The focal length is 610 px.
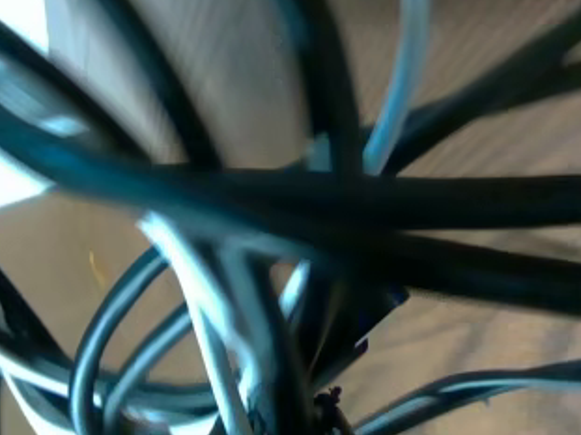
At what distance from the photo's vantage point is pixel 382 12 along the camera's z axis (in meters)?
0.220

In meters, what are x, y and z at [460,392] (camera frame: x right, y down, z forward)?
(0.072, 0.075, 0.258)

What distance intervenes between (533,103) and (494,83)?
0.049ft

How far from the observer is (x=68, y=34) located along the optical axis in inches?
24.96

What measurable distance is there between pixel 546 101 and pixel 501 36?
0.023 meters

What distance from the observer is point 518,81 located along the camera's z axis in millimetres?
182

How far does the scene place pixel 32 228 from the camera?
999 millimetres

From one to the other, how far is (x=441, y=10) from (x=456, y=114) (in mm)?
34

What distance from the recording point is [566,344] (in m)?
0.200

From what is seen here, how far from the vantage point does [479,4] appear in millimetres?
184

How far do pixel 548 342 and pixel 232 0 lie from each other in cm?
21.6

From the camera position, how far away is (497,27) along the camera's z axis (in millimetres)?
181

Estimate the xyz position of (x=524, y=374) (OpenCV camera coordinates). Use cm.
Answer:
(8.4, 5.7, 22.1)

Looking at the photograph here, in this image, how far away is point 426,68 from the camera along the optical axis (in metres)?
0.210

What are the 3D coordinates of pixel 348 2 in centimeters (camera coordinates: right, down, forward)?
(2.2, -8.1, 23.3)

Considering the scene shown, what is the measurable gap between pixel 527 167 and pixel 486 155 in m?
0.016

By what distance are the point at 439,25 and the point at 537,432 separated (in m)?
0.151

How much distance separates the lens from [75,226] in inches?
40.06
